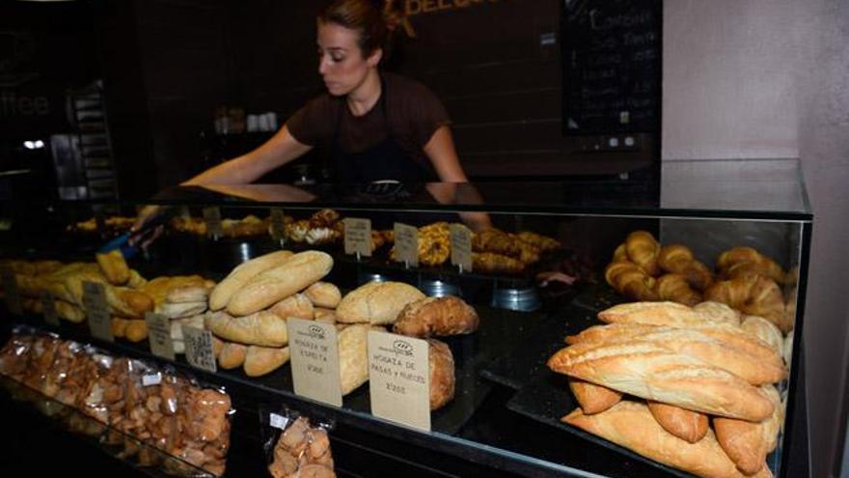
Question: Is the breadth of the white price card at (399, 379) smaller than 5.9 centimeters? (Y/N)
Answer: N

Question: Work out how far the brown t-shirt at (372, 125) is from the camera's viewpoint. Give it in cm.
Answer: Looks like 222.6 centimeters.

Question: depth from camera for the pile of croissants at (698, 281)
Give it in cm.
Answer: Roughly 117.5 centimeters.

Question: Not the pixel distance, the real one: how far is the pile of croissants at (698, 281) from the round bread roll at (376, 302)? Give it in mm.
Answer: Best guess: 546 millimeters.

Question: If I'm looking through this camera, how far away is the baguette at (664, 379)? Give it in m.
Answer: Close to 0.802 meters.

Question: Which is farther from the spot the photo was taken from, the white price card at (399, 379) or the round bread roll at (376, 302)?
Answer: The round bread roll is further.

